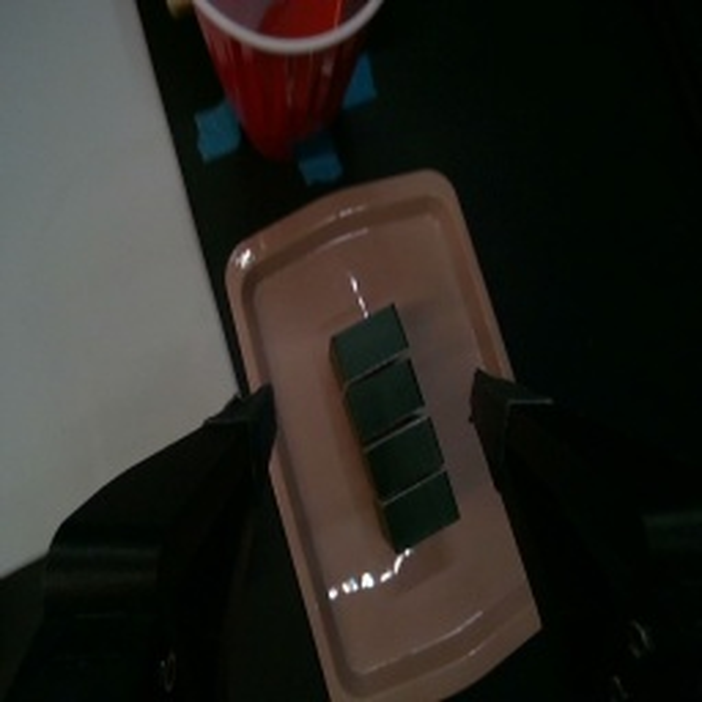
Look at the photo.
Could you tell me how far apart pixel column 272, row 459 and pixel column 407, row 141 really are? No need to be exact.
18 cm
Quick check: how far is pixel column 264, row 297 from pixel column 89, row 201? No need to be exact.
11 cm
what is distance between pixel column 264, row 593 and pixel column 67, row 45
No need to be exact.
28 cm
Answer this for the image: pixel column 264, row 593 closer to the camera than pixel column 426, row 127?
yes
